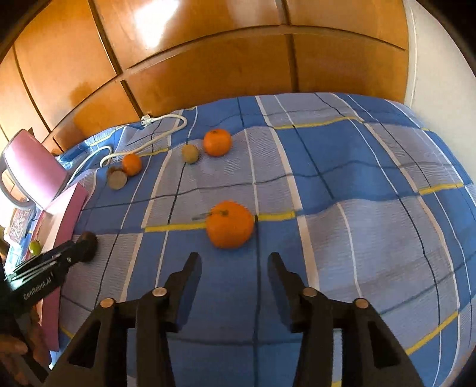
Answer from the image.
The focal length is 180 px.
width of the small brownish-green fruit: 0.025 metres
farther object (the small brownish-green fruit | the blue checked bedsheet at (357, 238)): The small brownish-green fruit
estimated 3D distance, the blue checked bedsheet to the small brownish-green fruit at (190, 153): 0.217 metres
